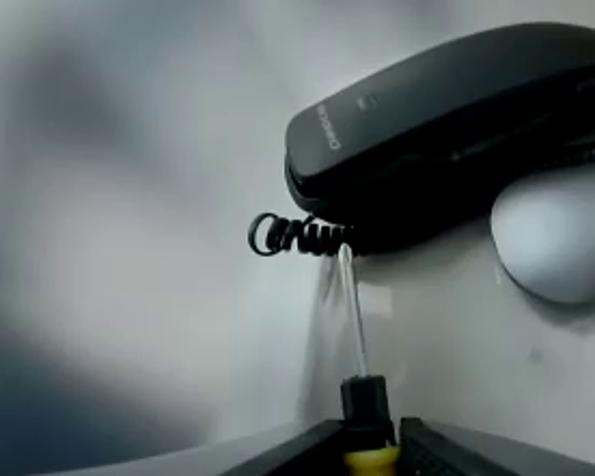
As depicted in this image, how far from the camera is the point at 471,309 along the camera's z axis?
0.127 m

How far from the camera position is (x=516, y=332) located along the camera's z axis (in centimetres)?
11.2

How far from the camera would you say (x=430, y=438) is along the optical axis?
7.7cm

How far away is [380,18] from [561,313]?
0.589 feet

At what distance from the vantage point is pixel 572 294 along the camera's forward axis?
9.2 centimetres

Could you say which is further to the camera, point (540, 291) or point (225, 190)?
point (225, 190)

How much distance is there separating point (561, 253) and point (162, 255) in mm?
228

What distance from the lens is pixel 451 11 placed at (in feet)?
0.486

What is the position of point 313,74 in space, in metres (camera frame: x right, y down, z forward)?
(0.007, -0.097, 0.185)

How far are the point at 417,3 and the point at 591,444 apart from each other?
229 mm

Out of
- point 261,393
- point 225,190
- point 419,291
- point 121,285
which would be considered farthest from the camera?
point 121,285

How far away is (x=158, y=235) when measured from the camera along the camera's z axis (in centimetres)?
22.6

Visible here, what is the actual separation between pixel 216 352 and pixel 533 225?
177 mm

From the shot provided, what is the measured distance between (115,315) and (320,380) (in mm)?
169

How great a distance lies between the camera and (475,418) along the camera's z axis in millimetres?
108

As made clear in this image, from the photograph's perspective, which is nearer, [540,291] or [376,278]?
[540,291]

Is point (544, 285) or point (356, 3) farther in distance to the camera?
point (356, 3)

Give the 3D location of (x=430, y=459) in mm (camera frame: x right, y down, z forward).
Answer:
(33, 60, 71)

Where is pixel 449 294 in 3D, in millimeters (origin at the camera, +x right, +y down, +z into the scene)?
(68, 25, 135)

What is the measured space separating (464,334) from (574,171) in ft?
0.284

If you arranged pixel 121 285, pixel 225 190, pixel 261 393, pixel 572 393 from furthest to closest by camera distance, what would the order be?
pixel 121 285 > pixel 225 190 > pixel 261 393 > pixel 572 393

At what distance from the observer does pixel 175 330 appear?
208mm

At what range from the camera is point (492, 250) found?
5.13 inches
